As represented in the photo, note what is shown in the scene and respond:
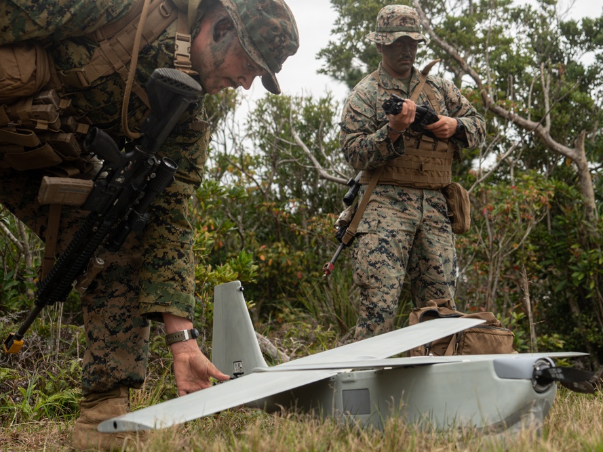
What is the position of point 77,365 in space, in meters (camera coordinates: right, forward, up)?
(-1.43, 4.34, -0.89)

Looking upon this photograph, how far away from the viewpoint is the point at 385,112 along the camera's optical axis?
421 centimetres

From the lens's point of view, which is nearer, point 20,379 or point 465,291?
point 20,379

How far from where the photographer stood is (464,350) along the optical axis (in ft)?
10.5

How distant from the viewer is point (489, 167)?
8.01 m

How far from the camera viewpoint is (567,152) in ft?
25.3

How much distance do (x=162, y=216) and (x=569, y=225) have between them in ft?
18.5

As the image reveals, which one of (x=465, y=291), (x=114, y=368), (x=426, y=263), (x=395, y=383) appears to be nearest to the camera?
(x=395, y=383)

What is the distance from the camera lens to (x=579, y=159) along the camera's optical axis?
25.2ft

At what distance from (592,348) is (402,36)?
15.4 feet

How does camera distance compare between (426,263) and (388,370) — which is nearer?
(388,370)

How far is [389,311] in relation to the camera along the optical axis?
3926 millimetres

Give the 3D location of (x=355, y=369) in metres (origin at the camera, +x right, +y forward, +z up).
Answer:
(0.22, 2.84, -0.60)

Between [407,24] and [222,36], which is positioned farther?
[407,24]

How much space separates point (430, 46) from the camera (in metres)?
8.55

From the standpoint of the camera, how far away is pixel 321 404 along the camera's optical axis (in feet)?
8.69

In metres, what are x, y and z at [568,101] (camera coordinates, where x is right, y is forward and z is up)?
(3.18, 8.14, 1.49)

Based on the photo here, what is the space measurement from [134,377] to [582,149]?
6395 mm

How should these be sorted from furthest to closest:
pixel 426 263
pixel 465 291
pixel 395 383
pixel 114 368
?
pixel 465 291 > pixel 426 263 > pixel 114 368 > pixel 395 383

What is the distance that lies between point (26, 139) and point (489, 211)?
204 inches

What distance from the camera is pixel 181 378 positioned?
268cm

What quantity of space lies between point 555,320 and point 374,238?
461cm

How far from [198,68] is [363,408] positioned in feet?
4.91
